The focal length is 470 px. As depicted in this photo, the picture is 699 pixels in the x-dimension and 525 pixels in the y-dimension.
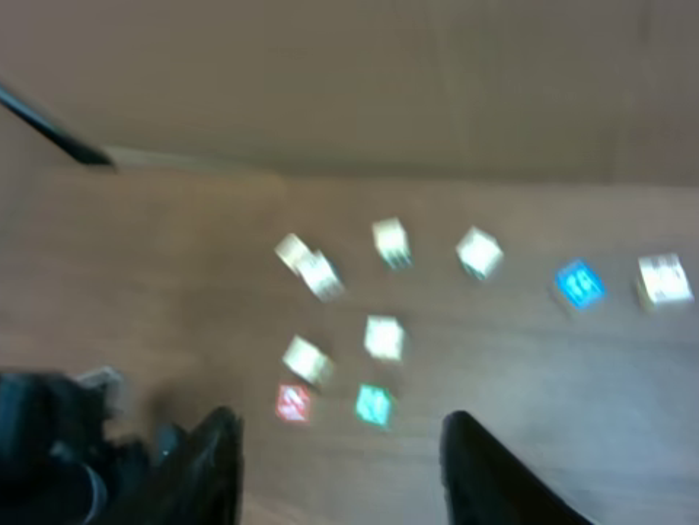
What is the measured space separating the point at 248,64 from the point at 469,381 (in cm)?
37.6

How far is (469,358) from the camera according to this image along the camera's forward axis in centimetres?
44.9

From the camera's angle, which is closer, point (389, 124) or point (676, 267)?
point (676, 267)

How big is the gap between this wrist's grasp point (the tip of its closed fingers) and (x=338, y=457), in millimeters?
392

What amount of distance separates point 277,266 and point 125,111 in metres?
0.31

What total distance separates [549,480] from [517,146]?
0.998 ft

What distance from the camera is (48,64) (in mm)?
606

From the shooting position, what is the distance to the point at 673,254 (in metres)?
0.42

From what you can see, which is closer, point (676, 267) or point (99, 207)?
point (676, 267)

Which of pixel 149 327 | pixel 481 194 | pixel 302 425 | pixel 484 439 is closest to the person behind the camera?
pixel 484 439

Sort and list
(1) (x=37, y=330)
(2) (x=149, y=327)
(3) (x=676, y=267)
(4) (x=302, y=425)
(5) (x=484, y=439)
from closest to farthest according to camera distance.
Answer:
(5) (x=484, y=439) < (3) (x=676, y=267) < (4) (x=302, y=425) < (2) (x=149, y=327) < (1) (x=37, y=330)

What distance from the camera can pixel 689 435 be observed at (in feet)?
1.20

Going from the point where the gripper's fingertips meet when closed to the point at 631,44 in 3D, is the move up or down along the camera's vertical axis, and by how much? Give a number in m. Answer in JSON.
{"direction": "up", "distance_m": 0.189}

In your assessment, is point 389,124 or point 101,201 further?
point 101,201

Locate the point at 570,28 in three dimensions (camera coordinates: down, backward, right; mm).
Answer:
(-166, -331, 157)

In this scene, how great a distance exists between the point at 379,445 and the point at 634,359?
0.24 m

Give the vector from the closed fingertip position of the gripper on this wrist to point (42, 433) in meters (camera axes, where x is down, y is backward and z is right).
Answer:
(0.080, -0.220, -0.205)

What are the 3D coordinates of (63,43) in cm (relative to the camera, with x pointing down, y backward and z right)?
(-25.6, -54.7, -33.3)

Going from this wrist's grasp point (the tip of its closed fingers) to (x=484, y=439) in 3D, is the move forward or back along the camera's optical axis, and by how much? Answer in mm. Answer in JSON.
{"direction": "back", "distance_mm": 17}

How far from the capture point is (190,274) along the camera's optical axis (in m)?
0.61

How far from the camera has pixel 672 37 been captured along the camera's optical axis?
317 mm

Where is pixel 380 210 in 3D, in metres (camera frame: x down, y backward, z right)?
(-0.060, -0.551, 0.037)

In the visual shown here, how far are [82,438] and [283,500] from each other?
195 millimetres

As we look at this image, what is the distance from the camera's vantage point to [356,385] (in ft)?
1.57

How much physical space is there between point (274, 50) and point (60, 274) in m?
0.50

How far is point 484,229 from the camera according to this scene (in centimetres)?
49.7

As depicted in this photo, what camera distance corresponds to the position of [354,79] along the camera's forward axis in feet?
1.45
